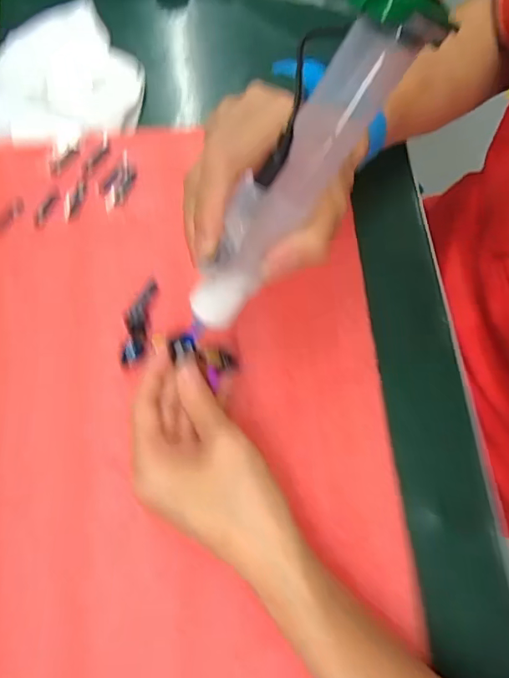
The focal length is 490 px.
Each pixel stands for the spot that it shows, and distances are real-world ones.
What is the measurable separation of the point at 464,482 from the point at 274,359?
0.425 ft

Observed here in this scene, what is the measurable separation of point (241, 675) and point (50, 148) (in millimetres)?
334

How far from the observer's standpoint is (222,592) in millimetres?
300

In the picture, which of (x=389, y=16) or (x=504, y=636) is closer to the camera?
(x=389, y=16)

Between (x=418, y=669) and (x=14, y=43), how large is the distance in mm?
450

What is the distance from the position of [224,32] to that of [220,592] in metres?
0.38

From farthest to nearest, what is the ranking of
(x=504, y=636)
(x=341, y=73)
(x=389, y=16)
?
(x=504, y=636), (x=341, y=73), (x=389, y=16)

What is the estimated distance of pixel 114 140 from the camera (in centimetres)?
31.6

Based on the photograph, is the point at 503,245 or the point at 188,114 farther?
the point at 188,114

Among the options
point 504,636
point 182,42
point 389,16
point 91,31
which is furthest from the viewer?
point 182,42

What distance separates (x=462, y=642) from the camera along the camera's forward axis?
294mm

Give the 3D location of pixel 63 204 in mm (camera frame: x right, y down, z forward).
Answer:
(-130, -92, 315)

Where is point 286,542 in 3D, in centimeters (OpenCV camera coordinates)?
(1.3, 8.6, 23.7)

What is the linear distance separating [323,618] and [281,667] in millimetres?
81

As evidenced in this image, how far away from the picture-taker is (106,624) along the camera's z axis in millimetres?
297

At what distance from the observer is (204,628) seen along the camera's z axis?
0.975 feet

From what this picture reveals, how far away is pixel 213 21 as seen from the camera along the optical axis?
1.125 ft

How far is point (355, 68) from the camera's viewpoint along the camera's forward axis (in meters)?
0.17

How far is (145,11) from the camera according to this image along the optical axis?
365mm

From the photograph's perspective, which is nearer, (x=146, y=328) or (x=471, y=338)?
(x=146, y=328)

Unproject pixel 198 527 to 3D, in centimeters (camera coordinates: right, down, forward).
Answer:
(-2.6, 8.2, 24.0)

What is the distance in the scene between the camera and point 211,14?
0.34 meters
